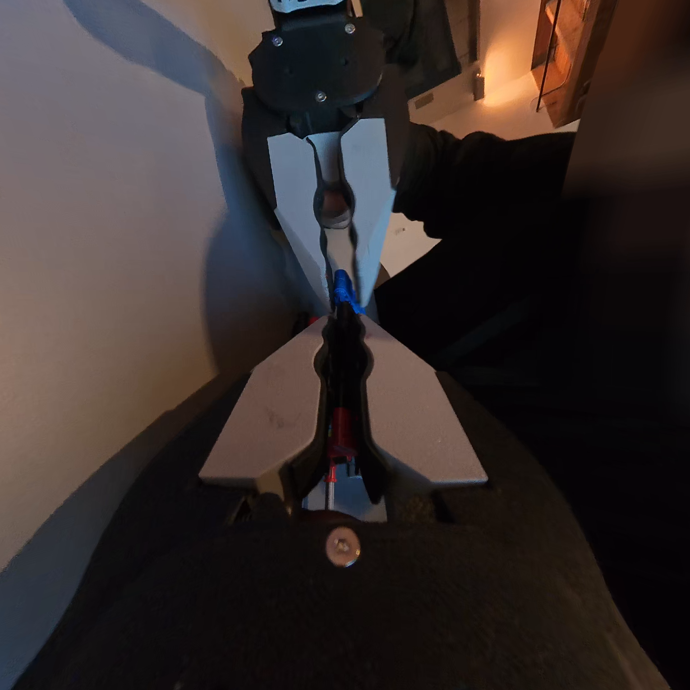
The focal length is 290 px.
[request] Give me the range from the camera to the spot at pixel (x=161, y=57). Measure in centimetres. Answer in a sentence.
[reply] Its depth is about 14.7 centimeters.
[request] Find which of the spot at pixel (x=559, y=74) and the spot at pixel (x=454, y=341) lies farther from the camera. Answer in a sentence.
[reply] The spot at pixel (x=559, y=74) is more distant.
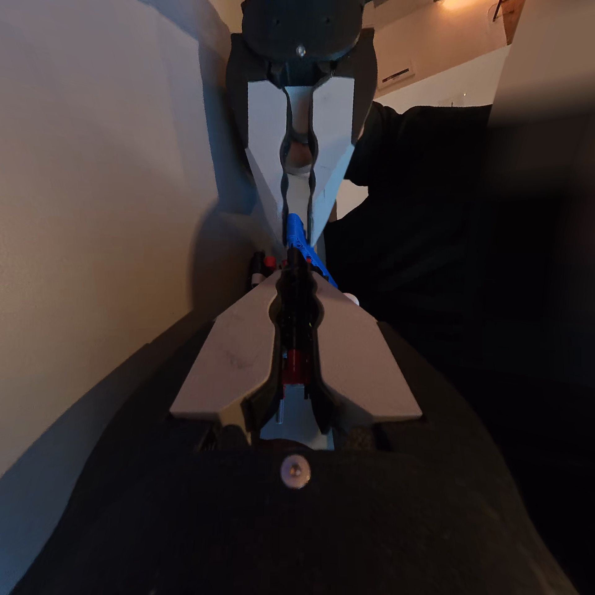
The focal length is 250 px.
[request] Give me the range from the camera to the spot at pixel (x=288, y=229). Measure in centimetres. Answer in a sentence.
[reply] Its depth is about 14.8 centimeters.
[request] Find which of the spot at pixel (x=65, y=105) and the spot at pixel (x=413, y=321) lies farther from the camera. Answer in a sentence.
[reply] The spot at pixel (x=413, y=321) is more distant.
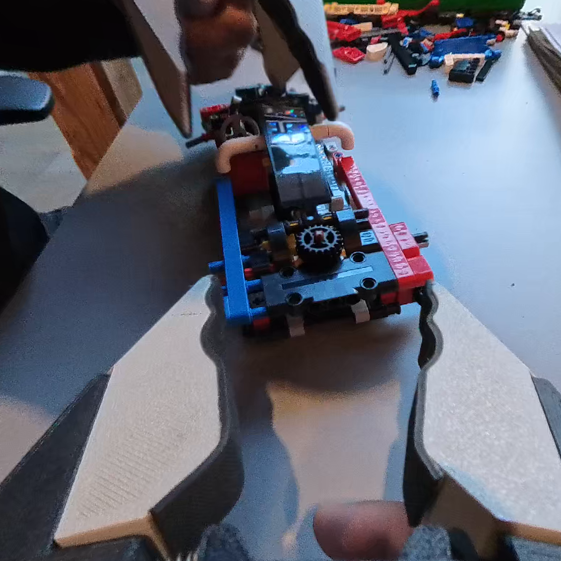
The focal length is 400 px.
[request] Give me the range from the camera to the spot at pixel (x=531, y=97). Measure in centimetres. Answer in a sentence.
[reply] Its depth is about 35.1 centimeters.
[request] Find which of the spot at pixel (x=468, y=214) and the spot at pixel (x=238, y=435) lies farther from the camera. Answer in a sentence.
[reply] The spot at pixel (x=468, y=214) is more distant.
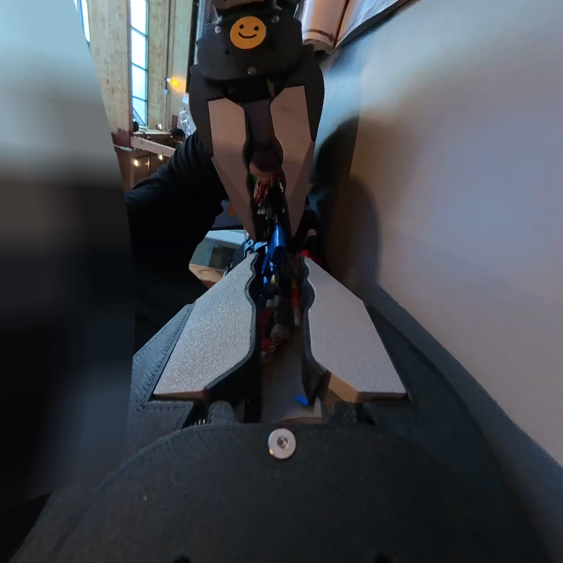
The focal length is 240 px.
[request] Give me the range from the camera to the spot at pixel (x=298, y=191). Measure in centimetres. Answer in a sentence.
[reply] Its depth is about 15.6 centimeters.
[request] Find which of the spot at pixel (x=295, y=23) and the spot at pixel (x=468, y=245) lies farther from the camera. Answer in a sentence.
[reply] The spot at pixel (x=295, y=23) is more distant.
